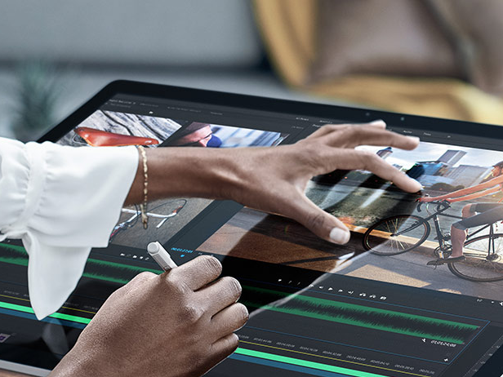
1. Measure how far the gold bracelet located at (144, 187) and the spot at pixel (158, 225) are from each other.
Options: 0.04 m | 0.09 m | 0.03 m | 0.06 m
0.04 m
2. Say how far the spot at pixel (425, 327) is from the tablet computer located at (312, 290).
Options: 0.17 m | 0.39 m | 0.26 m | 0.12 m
0.12 m
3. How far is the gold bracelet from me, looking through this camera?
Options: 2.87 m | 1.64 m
1.64 m
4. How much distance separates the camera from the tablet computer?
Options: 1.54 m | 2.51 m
1.54 m
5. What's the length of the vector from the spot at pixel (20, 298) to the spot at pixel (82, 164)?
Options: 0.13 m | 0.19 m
0.13 m
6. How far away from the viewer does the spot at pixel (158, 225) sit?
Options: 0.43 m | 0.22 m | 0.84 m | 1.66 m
1.66 m
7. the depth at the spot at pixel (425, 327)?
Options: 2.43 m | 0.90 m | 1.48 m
1.48 m
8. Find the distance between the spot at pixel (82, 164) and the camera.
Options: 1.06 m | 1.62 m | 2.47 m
1.62 m
